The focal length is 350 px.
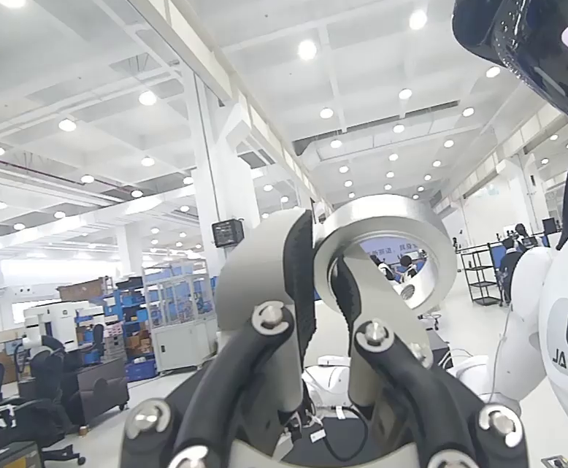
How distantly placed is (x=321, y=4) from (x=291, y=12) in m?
0.508

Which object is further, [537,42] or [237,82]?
[237,82]

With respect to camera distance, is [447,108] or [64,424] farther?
[447,108]

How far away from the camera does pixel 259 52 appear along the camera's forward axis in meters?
6.542

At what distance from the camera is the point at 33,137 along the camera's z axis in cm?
743.6

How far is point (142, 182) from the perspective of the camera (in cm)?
916.5

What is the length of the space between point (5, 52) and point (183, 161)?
366.3cm

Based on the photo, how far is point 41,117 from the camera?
22.104ft

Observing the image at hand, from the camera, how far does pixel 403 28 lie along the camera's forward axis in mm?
6253

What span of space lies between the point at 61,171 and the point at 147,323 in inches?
171.55

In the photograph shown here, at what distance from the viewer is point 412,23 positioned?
6130mm

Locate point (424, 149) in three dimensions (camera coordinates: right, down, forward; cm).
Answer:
(375.7, -227.9, 904.8)

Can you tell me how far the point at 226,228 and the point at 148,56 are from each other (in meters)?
3.179

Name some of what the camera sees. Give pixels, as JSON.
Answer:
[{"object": "large metal ring", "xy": [380, 216]}]

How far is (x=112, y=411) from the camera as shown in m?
4.776

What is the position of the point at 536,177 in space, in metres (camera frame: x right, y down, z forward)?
(6.139, -1.406, 7.797)

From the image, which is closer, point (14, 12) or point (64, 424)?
point (64, 424)

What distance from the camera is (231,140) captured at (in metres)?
7.079
